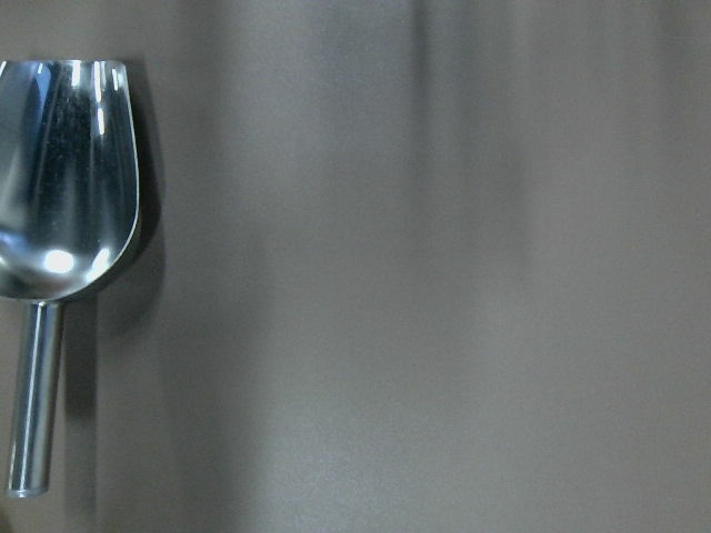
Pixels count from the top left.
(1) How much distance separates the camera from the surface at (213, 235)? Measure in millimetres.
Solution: 306 millimetres
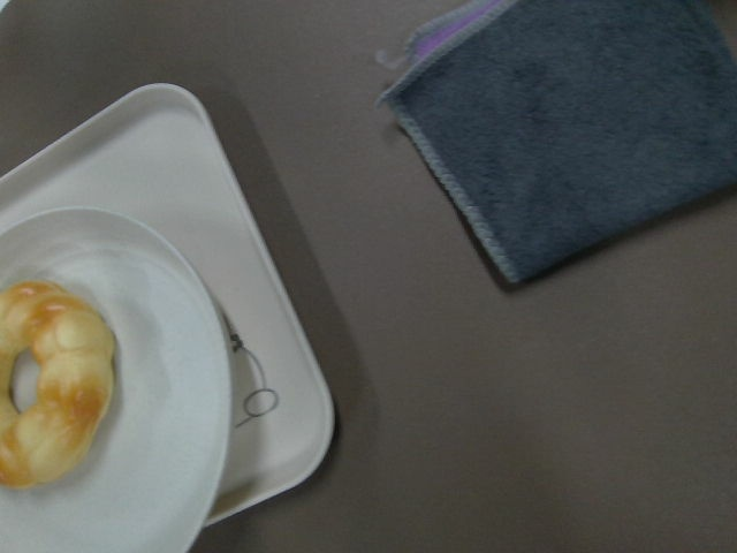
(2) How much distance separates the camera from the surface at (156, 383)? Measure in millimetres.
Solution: 273 millimetres
